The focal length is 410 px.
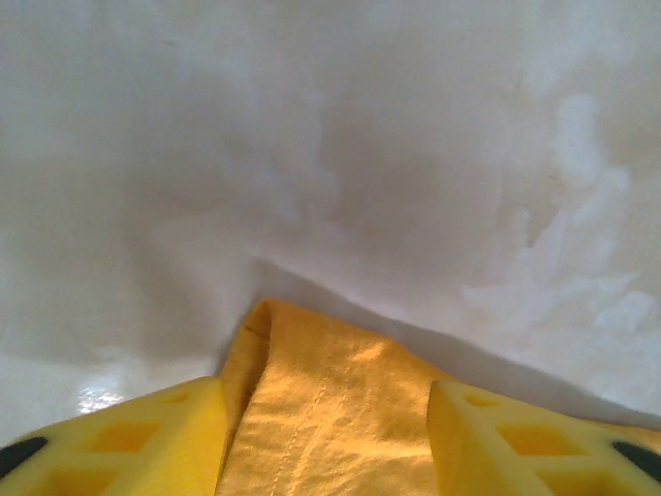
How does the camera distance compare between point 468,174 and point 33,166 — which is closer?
point 33,166

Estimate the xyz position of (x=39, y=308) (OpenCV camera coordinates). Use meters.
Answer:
(-0.065, 0.013, 0.092)

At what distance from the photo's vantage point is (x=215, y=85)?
86 mm

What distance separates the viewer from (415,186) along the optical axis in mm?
102

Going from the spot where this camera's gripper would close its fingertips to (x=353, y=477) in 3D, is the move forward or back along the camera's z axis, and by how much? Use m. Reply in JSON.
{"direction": "forward", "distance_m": 0.027}

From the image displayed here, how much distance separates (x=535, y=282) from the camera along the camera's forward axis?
0.119m

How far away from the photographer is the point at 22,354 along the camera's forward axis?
0.094 metres

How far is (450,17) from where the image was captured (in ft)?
0.304

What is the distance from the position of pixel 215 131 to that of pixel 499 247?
80mm

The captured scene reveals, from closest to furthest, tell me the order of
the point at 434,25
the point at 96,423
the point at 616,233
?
the point at 96,423
the point at 434,25
the point at 616,233

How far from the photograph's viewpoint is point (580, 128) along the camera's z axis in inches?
4.24

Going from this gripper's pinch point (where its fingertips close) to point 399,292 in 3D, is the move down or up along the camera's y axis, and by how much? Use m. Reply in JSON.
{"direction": "up", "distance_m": 0.023}

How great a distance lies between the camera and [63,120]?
0.082 m

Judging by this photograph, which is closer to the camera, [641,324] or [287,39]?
[287,39]

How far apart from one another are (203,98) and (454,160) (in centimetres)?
6.2

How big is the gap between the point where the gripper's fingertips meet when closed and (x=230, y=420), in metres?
0.029

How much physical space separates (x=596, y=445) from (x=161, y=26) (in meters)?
0.109

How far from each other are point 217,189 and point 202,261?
0.058 feet

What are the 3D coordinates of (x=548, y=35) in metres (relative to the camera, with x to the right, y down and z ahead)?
(0.055, -0.053, 0.099)

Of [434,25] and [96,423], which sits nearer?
[96,423]

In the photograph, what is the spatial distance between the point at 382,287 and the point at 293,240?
28 mm

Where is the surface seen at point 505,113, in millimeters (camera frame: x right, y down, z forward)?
(46, -35, 102)

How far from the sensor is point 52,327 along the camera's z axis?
0.306 feet

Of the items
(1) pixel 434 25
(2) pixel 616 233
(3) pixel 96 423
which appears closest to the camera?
(3) pixel 96 423

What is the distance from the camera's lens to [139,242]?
9.2 centimetres

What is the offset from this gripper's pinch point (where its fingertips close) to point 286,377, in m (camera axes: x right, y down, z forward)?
(-0.010, -0.002, 0.010)

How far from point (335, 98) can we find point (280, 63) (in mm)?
14
